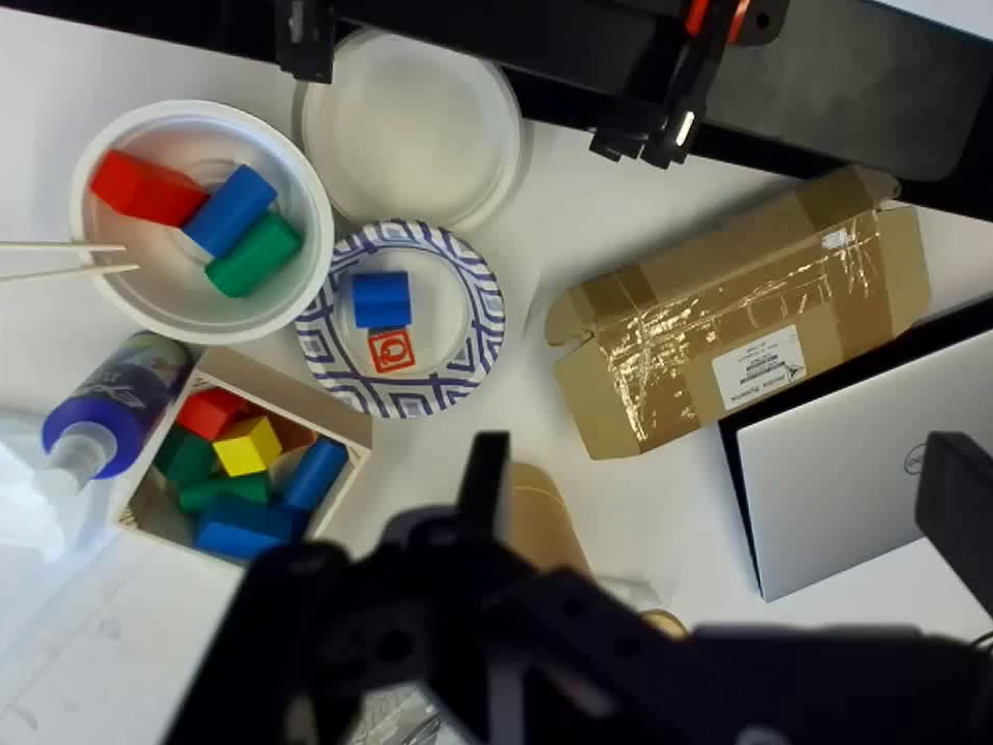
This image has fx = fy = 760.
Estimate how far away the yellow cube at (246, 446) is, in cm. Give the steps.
True span ~ 3.8 cm
Opposite edges: (236, 423), (258, 471)
Span in pixels = sqrt((258 - 236)**2 + (471 - 423)**2) = 53 px
Depth = focal length * true span / span in pixels = 760 * 3.8 / 53 = 54.5 cm
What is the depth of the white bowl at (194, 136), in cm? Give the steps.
True span ~ 15.3 cm
Opposite edges: (202, 101), (202, 344)
Span in pixels = 344 - 101 = 243 px
Depth = focal length * true span / span in pixels = 760 * 15.3 / 243 = 47.9 cm
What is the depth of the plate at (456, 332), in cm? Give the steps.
True span ~ 14.9 cm
Opposite edges: (358, 409), (452, 235)
Span in pixels = sqrt((452 - 358)**2 + (409 - 235)**2) = 198 px
Depth = focal length * true span / span in pixels = 760 * 14.9 / 198 = 57.2 cm
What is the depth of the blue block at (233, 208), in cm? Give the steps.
True span ~ 6.0 cm
Opposite edges: (199, 245), (262, 178)
Span in pixels = sqrt((262 - 199)**2 + (245 - 178)**2) = 92 px
Depth = focal length * true span / span in pixels = 760 * 6.0 / 92 = 49.6 cm
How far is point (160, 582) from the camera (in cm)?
62.0
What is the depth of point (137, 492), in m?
0.540
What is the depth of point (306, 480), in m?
0.587
